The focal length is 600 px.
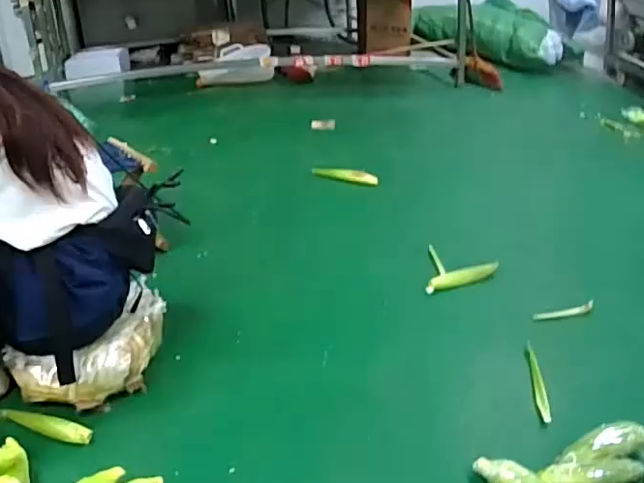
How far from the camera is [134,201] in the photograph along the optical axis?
1020 millimetres

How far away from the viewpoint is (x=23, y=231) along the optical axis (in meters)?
0.85

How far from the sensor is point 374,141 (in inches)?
95.44

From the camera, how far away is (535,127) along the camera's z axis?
282.3cm

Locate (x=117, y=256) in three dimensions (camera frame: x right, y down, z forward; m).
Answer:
(-0.349, 0.021, 0.982)

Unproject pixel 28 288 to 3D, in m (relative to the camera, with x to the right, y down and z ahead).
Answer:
(-0.466, 0.066, 0.871)

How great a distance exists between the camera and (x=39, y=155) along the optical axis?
84.8 cm

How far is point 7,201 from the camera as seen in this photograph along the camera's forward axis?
84.4 cm

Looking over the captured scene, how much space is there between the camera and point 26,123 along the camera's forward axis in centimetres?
83.3

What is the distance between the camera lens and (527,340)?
128.6 centimetres

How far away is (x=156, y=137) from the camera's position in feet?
7.74
